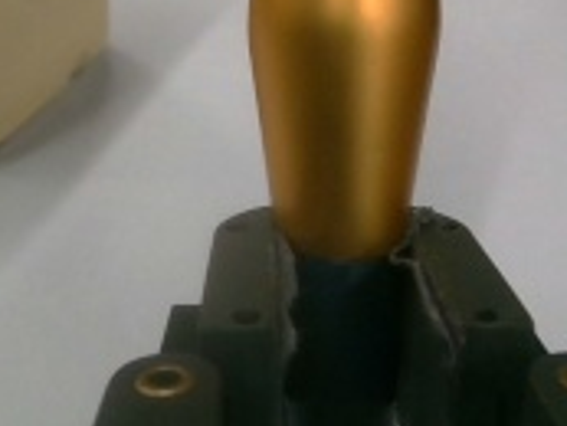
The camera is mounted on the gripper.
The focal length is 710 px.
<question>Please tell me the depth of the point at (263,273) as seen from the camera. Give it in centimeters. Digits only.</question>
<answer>7.5</answer>
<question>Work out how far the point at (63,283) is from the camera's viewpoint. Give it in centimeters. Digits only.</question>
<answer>19.5</answer>
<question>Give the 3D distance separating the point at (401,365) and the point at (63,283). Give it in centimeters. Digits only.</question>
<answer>13.4</answer>
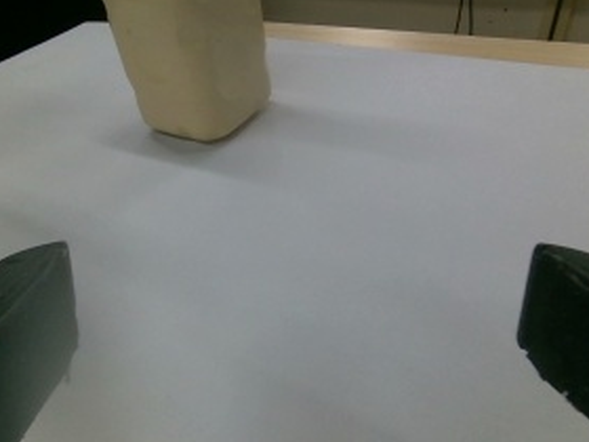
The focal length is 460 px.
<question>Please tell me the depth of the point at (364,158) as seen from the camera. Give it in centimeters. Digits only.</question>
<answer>28.5</answer>
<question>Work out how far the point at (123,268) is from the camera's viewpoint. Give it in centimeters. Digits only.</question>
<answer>23.1</answer>
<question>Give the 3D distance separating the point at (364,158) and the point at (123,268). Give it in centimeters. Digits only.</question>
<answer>15.6</answer>
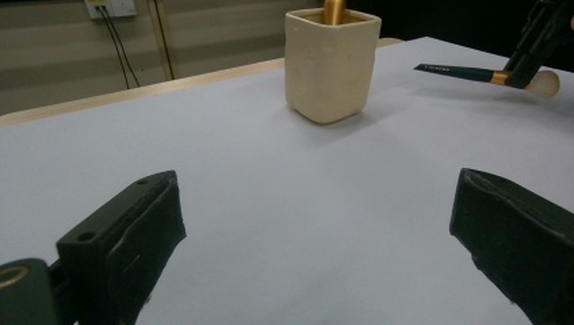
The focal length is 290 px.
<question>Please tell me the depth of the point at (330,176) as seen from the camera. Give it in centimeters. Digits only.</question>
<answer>26.7</answer>
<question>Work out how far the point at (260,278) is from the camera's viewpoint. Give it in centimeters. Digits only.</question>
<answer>18.5</answer>
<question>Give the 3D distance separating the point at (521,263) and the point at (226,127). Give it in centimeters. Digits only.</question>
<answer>29.8</answer>
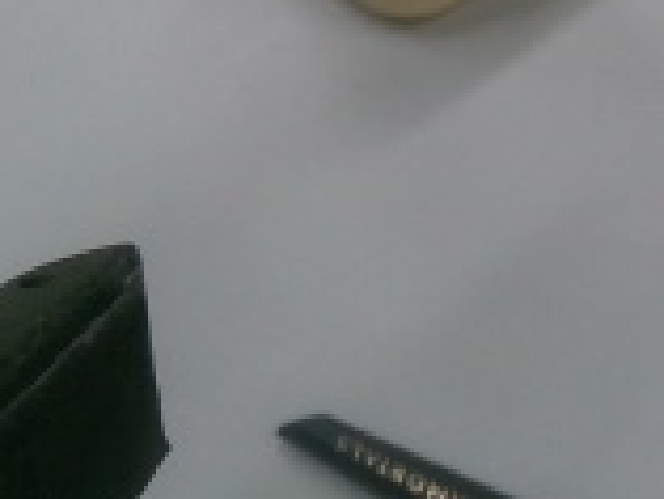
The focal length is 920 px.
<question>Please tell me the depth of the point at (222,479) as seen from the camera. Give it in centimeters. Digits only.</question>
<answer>20.2</answer>
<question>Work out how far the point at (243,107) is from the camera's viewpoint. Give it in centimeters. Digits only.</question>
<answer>26.2</answer>
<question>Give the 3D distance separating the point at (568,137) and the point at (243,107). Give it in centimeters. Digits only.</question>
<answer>9.1</answer>
